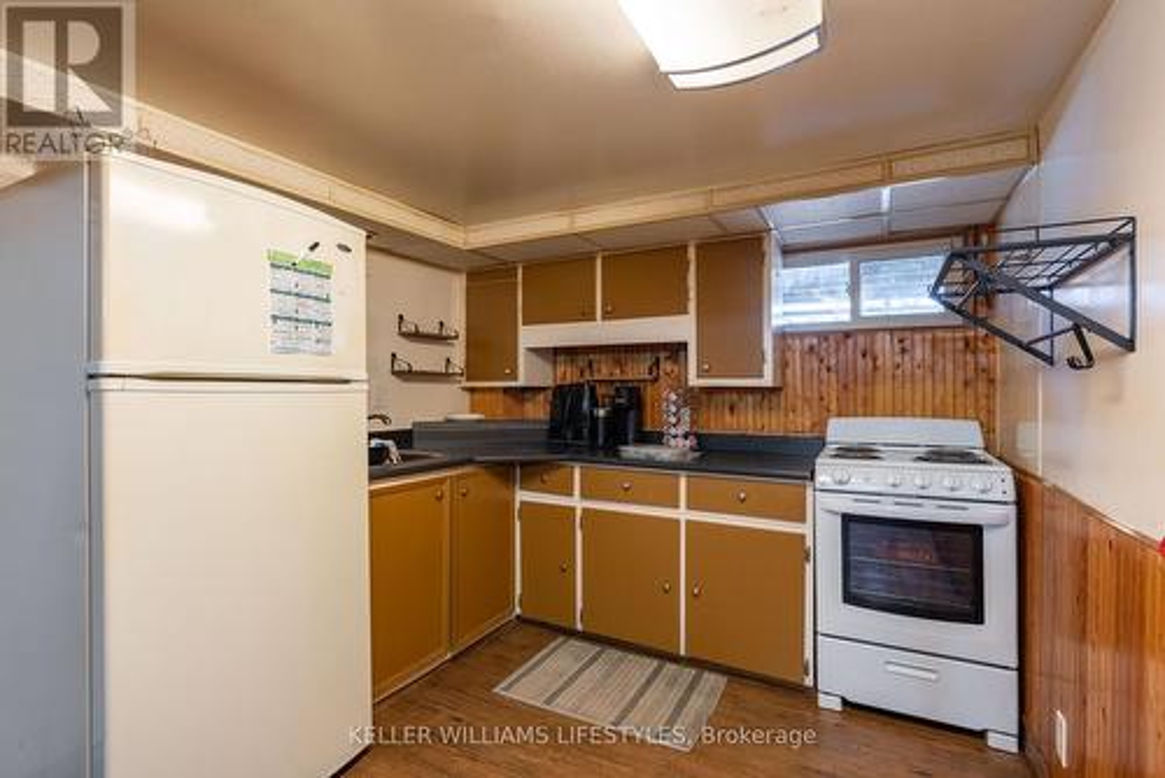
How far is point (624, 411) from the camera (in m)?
3.180
